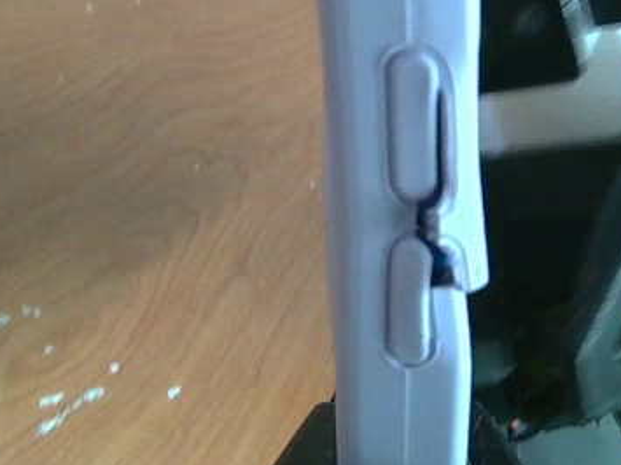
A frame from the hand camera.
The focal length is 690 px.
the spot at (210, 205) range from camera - 39.2 cm
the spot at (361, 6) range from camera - 5.1 cm
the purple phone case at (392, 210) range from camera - 5.7 cm
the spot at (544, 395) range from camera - 13.3 cm
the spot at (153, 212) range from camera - 35.6 cm
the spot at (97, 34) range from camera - 37.6 cm
